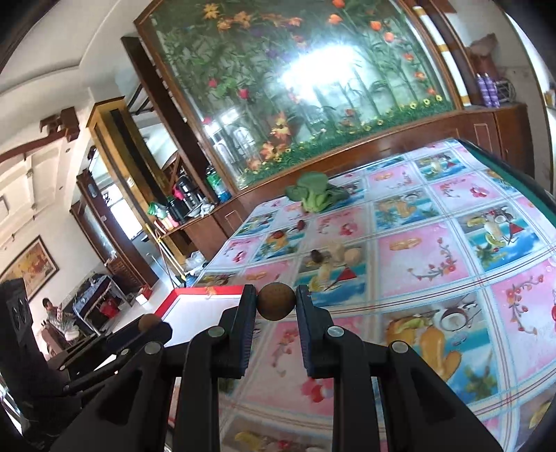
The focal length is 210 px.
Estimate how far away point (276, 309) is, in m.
0.111
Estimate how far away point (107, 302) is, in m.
2.989
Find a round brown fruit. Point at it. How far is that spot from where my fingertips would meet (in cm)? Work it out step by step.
Where the fingertips would meet: pixel (277, 294), depth: about 12.9 cm
Round brown fruit: pixel (277, 301), depth: about 11.2 cm
Ahead = object depth - fingertip depth = 11.2 - 12.9 = -1.7 cm
Right of the fingertips: about 0.0 cm
Down from the fingertips: about -0.1 cm
Distance = sqrt(ahead^2 + right^2 + down^2) = sqrt((-1.7)^2 + 0.0^2 + (-0.1)^2) = 1.7 cm
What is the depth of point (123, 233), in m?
3.074
